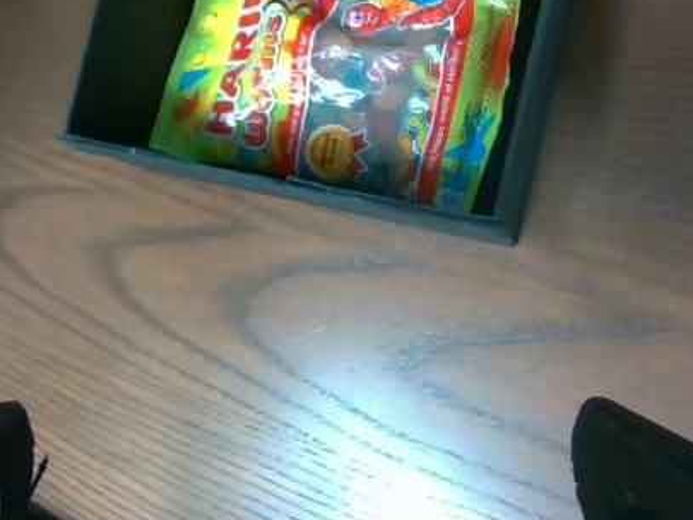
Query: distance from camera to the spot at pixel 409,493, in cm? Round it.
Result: approx. 26 centimeters
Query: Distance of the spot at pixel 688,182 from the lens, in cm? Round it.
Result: approx. 24 centimeters
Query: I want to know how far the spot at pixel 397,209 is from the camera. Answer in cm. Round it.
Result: approx. 20 centimeters
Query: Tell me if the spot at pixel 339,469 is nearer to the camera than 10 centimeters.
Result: no
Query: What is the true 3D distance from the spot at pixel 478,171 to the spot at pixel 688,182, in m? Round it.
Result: approx. 0.08 meters
